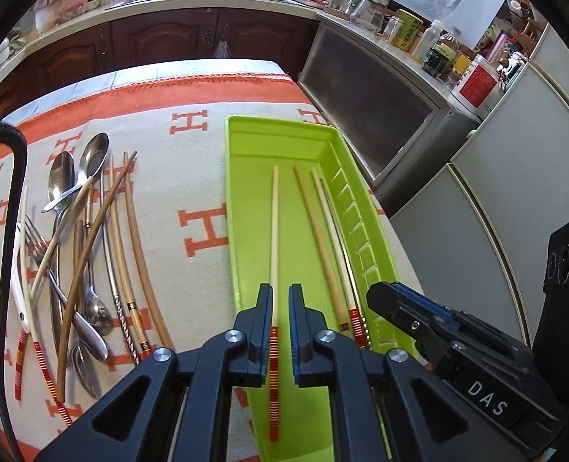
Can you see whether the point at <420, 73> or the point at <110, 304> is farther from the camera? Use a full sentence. Depth comparison of the point at <420, 73> and the point at <110, 304>: the farther is the point at <420, 73>.
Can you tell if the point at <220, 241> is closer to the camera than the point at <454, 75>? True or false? true
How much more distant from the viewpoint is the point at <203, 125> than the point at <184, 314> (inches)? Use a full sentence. Taking the point at <184, 314> as the reference, the point at <203, 125> is farther away by 3.8 inches.
